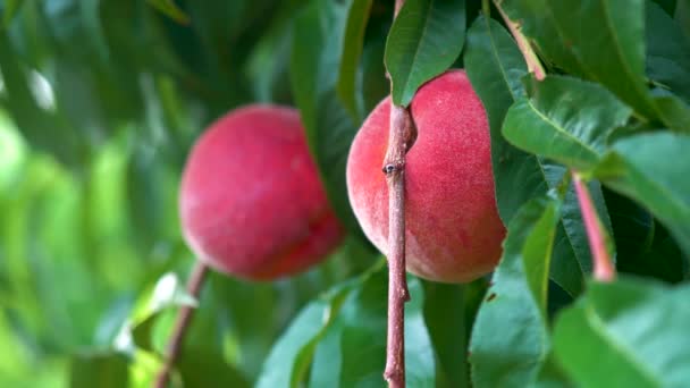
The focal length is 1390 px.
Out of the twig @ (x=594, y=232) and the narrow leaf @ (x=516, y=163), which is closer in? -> the twig
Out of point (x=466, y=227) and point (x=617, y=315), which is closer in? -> point (x=617, y=315)
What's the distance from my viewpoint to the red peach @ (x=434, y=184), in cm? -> 51.0cm
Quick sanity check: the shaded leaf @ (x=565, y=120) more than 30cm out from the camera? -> yes
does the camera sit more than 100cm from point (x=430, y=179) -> no
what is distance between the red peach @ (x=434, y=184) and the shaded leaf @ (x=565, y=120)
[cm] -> 7.2cm
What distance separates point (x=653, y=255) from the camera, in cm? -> 49.9cm
